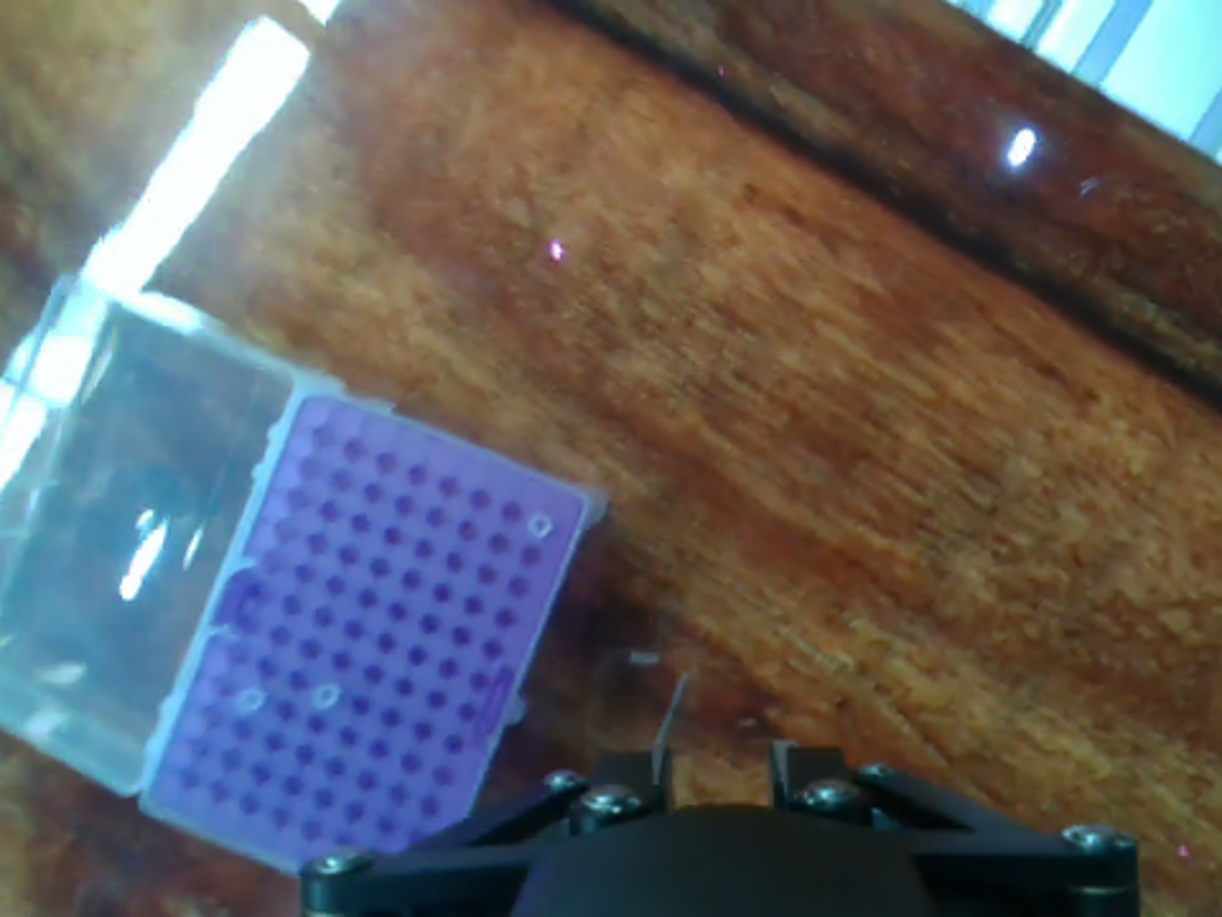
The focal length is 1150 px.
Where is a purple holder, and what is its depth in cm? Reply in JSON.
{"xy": [395, 564], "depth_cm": 30.4}
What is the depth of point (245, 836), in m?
0.305
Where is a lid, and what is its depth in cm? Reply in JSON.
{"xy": [85, 495], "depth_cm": 35.2}
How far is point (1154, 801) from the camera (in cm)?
34.1
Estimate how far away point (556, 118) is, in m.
0.349
